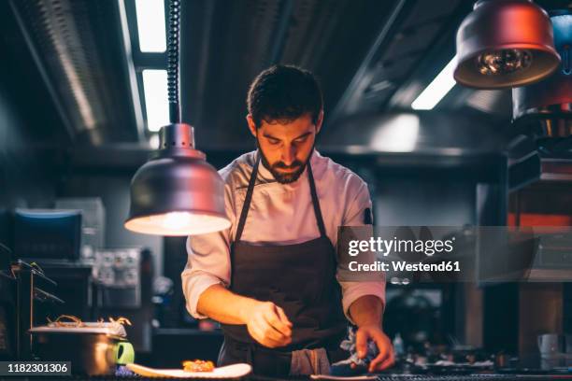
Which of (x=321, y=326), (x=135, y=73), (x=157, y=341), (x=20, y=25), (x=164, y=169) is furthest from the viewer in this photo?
(x=157, y=341)

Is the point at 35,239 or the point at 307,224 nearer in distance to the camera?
the point at 307,224

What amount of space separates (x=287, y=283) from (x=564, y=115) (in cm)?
137

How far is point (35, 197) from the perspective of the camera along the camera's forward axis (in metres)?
6.72

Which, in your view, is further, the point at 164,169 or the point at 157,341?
the point at 157,341

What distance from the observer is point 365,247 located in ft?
6.75

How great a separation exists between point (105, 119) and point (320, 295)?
5609 millimetres

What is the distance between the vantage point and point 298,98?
1.93 m

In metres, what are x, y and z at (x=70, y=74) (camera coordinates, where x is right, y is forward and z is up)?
(-1.59, 5.52, 0.86)

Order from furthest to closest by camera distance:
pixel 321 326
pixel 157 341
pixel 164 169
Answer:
1. pixel 157 341
2. pixel 321 326
3. pixel 164 169

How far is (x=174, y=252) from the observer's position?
26.5ft

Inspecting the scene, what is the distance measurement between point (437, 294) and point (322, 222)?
562cm

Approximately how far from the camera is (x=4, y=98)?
5430mm

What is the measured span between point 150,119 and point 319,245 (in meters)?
5.23

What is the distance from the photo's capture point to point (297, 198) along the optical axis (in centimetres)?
218

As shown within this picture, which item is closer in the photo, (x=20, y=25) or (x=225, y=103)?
(x=20, y=25)

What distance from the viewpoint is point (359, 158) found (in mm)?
7707

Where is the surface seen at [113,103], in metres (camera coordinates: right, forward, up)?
(-1.52, 6.59, 0.77)

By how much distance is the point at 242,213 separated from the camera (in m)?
2.12

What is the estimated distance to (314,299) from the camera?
2055 mm

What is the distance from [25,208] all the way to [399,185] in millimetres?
4084

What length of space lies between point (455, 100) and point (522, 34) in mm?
5072

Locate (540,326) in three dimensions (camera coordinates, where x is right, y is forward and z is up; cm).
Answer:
(137, 402, -73)
